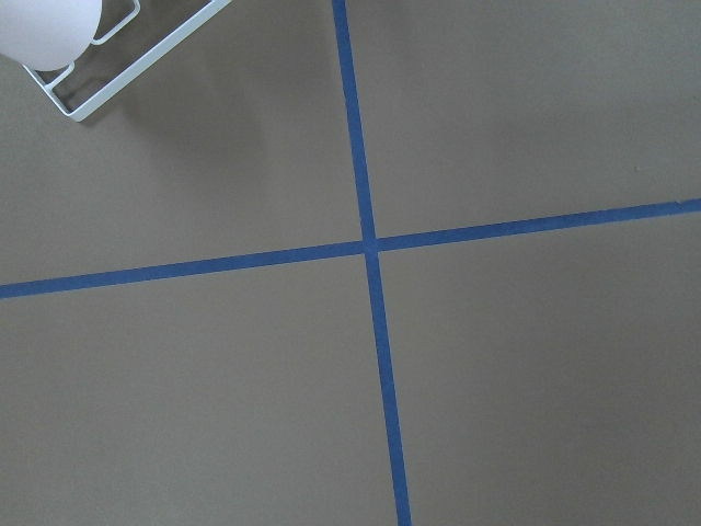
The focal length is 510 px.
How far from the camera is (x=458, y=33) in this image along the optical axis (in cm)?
38.1

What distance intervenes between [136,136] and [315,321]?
19.1cm

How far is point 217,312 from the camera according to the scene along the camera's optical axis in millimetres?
374

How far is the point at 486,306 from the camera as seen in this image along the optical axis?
37.6cm

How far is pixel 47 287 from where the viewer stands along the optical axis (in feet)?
1.225

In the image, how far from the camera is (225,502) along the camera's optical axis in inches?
14.59

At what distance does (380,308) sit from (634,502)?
0.235m

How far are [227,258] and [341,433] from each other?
15.3 centimetres

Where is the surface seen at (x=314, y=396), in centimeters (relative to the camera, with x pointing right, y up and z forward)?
(-2.6, -9.5, 37.3)

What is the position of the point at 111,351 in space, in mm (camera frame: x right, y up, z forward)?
(-176, -62, 373)

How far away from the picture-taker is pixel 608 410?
1.229ft

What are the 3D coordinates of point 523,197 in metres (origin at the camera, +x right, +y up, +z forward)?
(0.128, 0.051, 0.379)

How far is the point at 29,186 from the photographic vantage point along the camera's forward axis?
0.375 meters

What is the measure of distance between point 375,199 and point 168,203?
0.501 ft

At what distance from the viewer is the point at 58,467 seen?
1.215 feet

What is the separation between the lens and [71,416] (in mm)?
371

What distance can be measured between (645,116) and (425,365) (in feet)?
0.816

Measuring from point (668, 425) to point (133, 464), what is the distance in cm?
39.4
